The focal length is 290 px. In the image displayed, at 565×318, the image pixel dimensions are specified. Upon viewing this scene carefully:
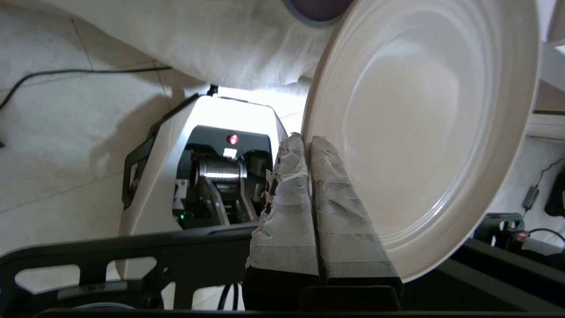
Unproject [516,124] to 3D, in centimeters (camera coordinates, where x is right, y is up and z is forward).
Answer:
(16.4, 2.7, 20.1)

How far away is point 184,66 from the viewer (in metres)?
0.731

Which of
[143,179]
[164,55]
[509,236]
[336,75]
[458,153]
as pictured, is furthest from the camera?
[143,179]

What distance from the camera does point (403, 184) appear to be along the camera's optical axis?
0.662ft

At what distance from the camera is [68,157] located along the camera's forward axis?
2.920ft

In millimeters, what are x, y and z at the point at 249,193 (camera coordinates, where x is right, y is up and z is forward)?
(-126, -108, 1036)

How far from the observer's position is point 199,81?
1033 mm

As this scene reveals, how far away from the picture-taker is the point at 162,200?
0.831m

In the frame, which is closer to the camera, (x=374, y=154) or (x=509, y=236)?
(x=374, y=154)

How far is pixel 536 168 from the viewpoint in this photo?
2605mm

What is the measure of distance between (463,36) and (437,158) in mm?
82

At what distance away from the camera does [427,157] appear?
8.04 inches

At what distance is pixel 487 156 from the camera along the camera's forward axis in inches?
8.42

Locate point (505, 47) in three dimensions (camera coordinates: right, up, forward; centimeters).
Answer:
(14.5, 7.6, 18.6)

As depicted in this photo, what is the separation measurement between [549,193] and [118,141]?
3.718 metres

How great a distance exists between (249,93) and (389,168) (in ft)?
3.000

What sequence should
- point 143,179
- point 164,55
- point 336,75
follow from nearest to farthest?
1. point 336,75
2. point 164,55
3. point 143,179

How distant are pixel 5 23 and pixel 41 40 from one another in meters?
0.076

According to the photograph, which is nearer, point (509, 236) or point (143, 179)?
point (509, 236)

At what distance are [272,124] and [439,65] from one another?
781 millimetres

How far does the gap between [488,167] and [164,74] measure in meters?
0.995

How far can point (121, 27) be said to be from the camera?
1.996 feet
